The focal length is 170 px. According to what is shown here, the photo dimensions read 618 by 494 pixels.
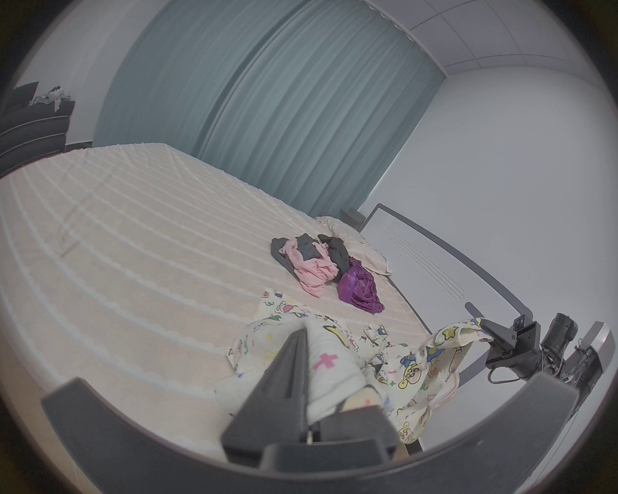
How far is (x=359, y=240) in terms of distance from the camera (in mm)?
1227

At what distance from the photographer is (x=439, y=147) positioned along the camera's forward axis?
3.604 ft

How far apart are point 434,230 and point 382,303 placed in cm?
64.0

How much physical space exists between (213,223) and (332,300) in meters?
0.490

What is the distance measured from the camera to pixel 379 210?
1.511 m

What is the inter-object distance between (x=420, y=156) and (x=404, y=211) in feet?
2.064

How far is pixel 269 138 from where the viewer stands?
1.344 m

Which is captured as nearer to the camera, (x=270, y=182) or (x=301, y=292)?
(x=301, y=292)

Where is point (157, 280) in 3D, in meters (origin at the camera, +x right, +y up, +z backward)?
(-0.292, -0.066, -0.252)

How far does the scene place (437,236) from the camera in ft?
3.002

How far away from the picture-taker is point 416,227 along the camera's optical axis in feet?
3.531

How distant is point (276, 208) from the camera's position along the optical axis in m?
1.089

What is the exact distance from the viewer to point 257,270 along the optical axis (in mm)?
472

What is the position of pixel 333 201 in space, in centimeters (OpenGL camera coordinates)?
(28.1, 50.6, -183.0)

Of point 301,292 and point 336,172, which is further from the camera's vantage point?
point 336,172

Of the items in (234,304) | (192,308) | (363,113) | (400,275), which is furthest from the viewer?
(363,113)

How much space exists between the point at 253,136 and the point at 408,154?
60.59 inches

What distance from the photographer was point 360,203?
6.167 feet

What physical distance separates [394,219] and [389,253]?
32.0 centimetres

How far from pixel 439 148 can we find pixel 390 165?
0.594 metres

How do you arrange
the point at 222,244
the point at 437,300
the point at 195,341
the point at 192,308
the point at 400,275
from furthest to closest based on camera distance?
1. the point at 400,275
2. the point at 437,300
3. the point at 222,244
4. the point at 192,308
5. the point at 195,341

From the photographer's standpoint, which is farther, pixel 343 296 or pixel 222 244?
pixel 343 296

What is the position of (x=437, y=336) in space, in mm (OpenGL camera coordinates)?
(160, -111, -158)
